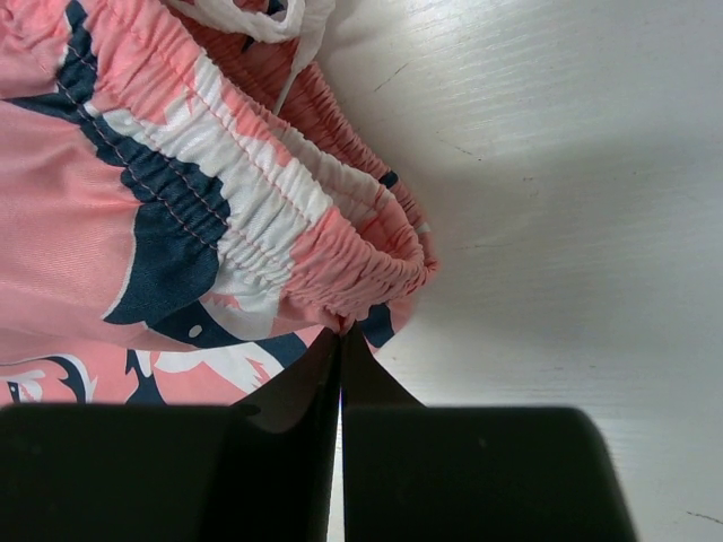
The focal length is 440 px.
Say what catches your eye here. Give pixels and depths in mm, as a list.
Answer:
- white drawstring [266, 23]: 121 mm
- shorts [170, 226]: 91 mm

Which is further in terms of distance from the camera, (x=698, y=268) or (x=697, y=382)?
(x=697, y=382)

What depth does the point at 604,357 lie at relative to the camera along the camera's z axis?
15.8 centimetres

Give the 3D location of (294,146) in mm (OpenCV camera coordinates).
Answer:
(-18, -36, 120)

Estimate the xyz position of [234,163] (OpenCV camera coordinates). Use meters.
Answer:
(-0.026, -0.023, 0.090)

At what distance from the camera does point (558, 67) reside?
4.39 inches

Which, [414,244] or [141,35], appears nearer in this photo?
[141,35]

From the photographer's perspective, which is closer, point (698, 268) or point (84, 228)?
point (84, 228)

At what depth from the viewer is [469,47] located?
0.116 meters

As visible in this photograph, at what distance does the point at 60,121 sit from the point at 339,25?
7.7cm

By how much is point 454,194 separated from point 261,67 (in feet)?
0.232

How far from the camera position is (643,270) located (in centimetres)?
13.5

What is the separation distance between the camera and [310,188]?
0.098 meters

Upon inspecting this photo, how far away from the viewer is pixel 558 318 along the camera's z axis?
15.5 cm

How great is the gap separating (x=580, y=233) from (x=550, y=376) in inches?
2.56

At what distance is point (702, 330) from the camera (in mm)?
139

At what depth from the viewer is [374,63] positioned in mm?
127

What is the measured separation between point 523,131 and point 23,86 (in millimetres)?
117
